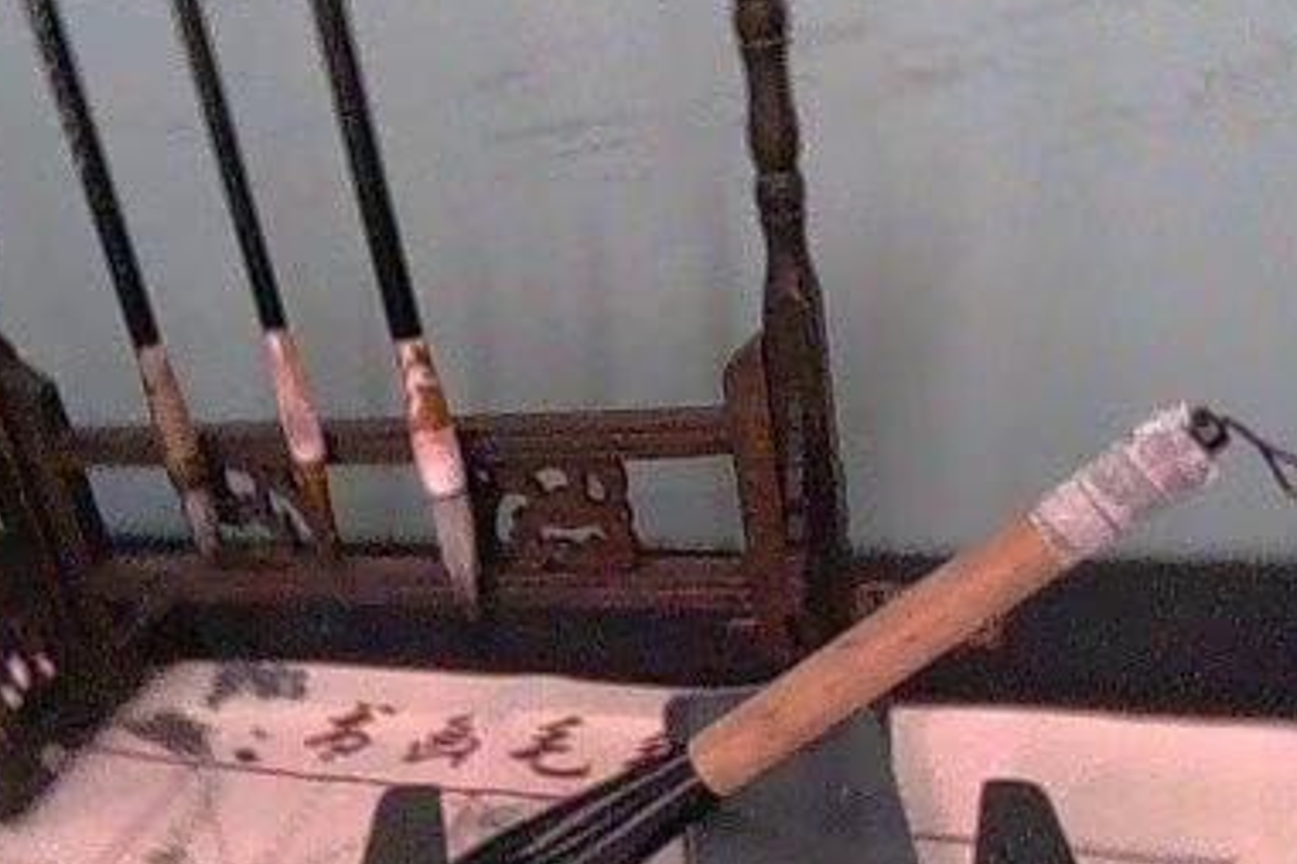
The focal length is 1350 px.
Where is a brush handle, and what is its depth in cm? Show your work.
Pixel: (1162, 459)
Edge pixels: (698, 767), (1197, 439)
Span in the image = sqrt((1197 - 698)^2 + (767 - 439)^2) = 597 px
True span: about 11.0 cm
Depth = focal length * true span / span in the image = 1350 * 11.0 / 597 = 24.9 cm
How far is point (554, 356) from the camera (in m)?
0.494
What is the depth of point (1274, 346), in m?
0.411
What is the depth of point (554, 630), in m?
0.457
